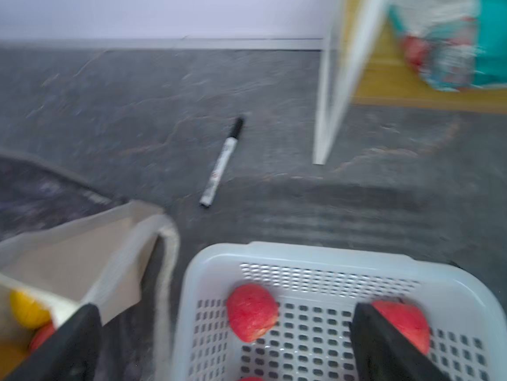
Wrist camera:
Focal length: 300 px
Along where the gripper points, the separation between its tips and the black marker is 12.4 inches.
